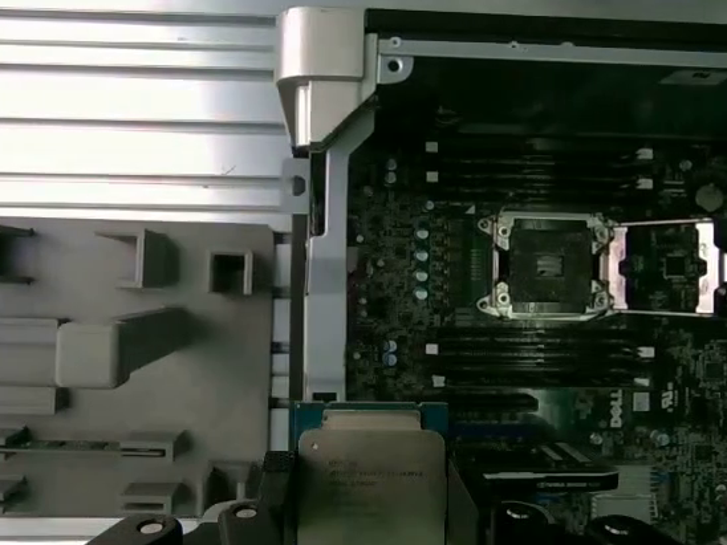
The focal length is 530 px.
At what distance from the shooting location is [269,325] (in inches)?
14.75

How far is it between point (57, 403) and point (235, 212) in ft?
0.591

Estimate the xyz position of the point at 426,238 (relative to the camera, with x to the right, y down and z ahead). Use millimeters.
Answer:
(43, -24, 367)

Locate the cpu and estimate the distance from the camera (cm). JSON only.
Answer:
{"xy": [372, 493], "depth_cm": 15.1}

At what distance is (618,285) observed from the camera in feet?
1.198

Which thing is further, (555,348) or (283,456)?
(555,348)

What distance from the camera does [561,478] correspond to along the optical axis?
0.302m

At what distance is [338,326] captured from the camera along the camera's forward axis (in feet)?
0.697

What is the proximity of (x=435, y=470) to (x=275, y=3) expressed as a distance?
0.354m

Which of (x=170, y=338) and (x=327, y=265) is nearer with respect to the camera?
(x=327, y=265)

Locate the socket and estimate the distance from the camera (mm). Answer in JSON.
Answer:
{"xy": [548, 264], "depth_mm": 373}

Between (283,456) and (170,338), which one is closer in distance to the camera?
(283,456)

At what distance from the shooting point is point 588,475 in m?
0.303

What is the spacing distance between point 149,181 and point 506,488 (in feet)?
1.017

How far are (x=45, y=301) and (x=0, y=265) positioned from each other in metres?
0.041

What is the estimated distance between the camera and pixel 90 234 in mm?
363

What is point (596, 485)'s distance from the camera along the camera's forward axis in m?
0.306

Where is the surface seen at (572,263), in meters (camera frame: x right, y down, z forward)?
(0.146, -0.007, 0.374)

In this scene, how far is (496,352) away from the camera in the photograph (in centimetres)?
37.0
